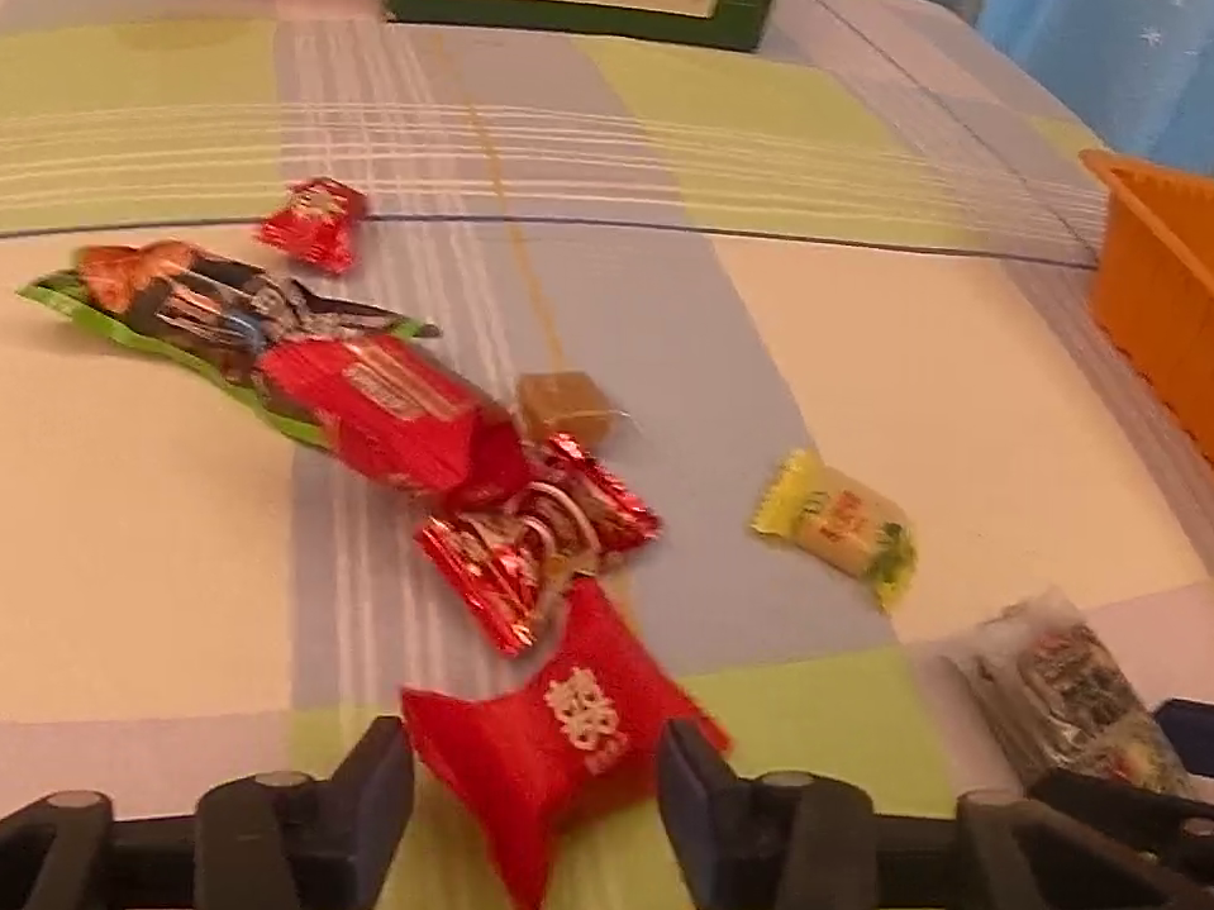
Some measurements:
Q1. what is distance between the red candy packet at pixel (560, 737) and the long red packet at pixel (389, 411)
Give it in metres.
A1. approx. 0.074 metres

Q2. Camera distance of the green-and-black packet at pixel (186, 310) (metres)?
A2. approx. 0.233 metres

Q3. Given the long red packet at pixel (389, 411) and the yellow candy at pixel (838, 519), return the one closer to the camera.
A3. the long red packet

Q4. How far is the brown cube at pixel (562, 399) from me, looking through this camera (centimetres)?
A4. approx. 24.5 centimetres

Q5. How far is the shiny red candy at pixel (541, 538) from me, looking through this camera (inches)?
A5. approx. 8.4 inches

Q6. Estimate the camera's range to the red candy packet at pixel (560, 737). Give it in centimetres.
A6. approx. 17.1 centimetres

